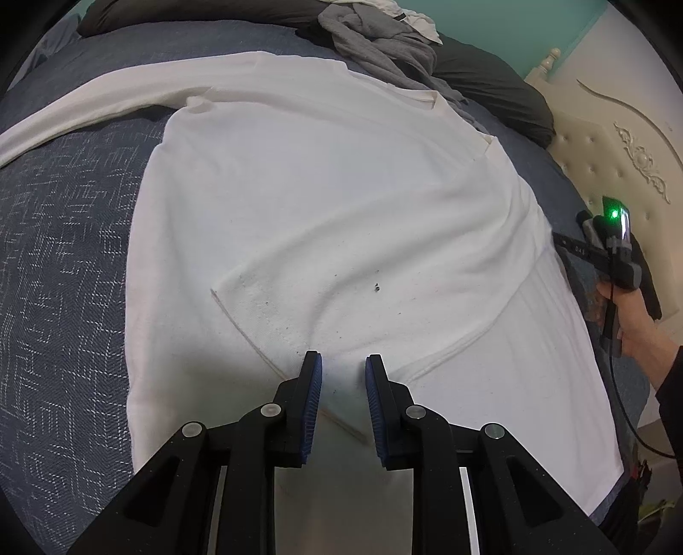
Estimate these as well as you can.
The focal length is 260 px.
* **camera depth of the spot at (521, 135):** 722 millimeters.
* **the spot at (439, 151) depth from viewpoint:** 249 millimeters.
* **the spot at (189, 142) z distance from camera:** 118 millimeters.
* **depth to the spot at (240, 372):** 98 millimeters.
